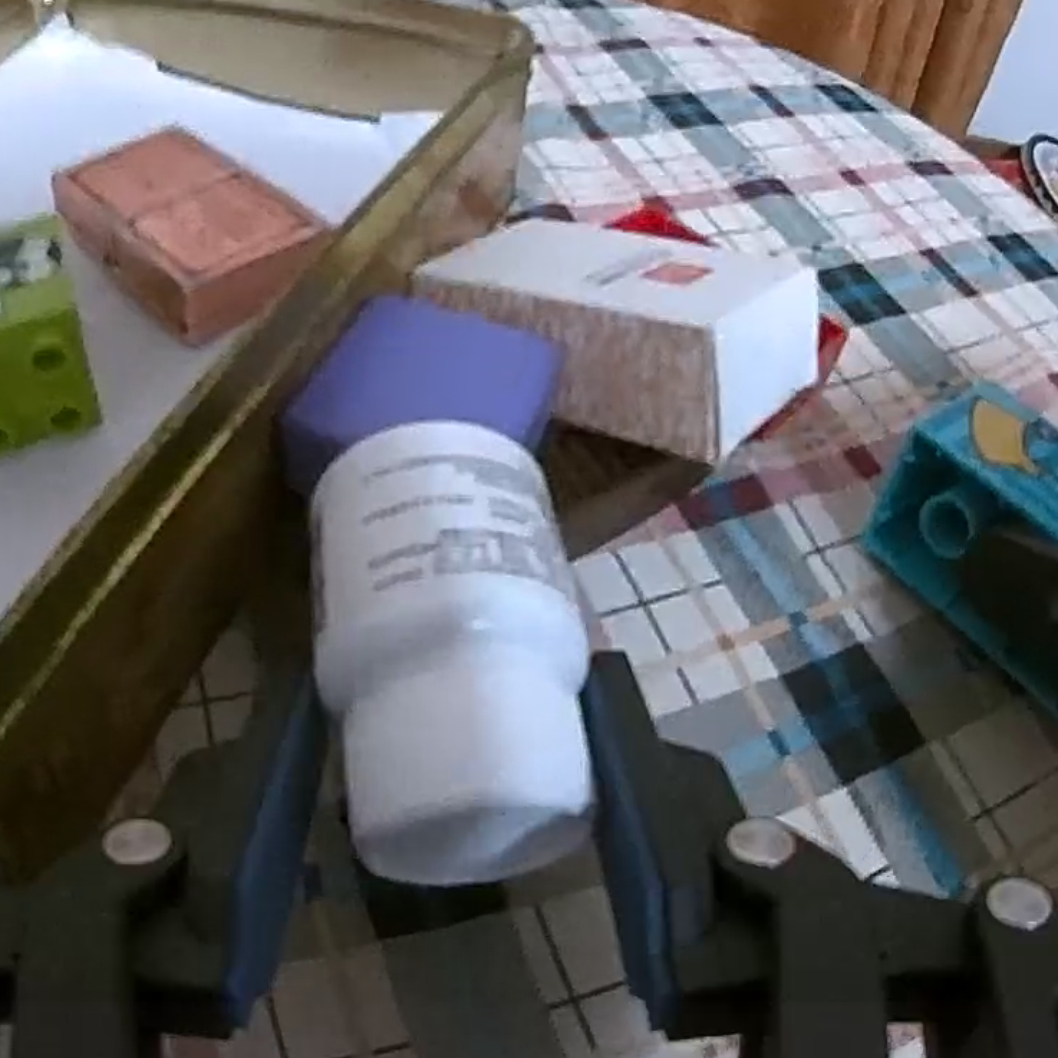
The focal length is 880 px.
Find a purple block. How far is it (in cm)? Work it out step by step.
Location: (405, 359)
Edges: (288, 405), (560, 351)
Apparent size = sqrt((560 - 288)^2 + (405 - 351)^2) = 277 px
True size ≈ 4.8 cm
Depth = focal length * true size / apparent size = 880 * 4.8 / 277 = 15.2 cm
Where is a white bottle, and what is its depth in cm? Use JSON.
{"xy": [454, 651], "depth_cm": 9.9}
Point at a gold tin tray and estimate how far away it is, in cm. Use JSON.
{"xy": [30, 741], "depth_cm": 10.1}
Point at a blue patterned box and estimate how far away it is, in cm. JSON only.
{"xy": [979, 462], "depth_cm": 14.3}
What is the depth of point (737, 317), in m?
0.14
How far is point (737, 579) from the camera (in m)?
0.17
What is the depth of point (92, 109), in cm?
26.1
